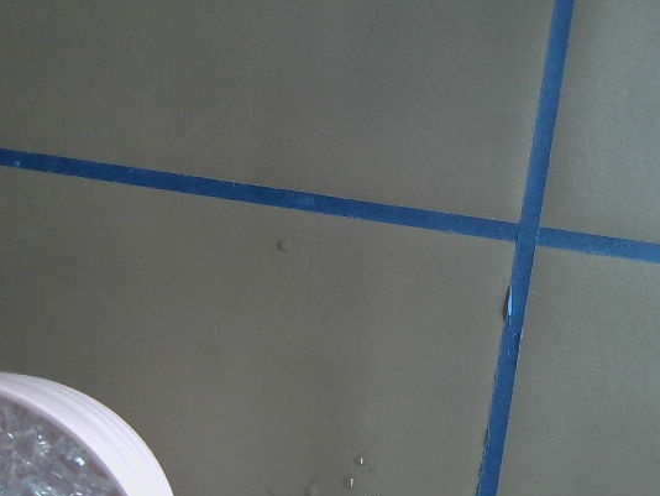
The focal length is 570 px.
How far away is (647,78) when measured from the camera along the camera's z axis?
29.9 cm

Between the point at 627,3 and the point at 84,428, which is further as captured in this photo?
the point at 627,3

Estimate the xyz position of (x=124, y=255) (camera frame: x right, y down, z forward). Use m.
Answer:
(-0.116, 0.004, 0.325)

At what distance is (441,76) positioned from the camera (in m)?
0.308

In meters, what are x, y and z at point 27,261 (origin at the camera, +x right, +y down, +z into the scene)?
(-0.173, 0.008, 0.330)

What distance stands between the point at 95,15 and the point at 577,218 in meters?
0.291

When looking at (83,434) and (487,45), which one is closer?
(83,434)

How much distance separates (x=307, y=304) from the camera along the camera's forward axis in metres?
0.316

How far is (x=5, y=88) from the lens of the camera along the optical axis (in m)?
0.329

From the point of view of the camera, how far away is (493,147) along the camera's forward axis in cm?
30.6

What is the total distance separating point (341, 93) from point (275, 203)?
0.233 feet

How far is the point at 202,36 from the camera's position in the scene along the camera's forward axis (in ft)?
1.045

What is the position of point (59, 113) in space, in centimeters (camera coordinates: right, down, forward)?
(-15.4, -7.7, 32.7)

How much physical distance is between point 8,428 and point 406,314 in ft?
0.689

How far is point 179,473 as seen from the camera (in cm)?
32.4

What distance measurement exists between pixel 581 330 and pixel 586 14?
16.9 centimetres

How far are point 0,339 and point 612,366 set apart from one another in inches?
13.43

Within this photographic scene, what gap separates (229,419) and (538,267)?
189mm

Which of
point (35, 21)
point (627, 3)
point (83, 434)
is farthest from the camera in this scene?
point (35, 21)

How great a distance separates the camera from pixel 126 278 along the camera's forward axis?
325 millimetres

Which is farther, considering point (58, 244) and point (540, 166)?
point (58, 244)

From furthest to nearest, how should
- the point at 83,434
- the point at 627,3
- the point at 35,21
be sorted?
the point at 35,21 > the point at 627,3 > the point at 83,434

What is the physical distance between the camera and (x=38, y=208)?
1.078ft
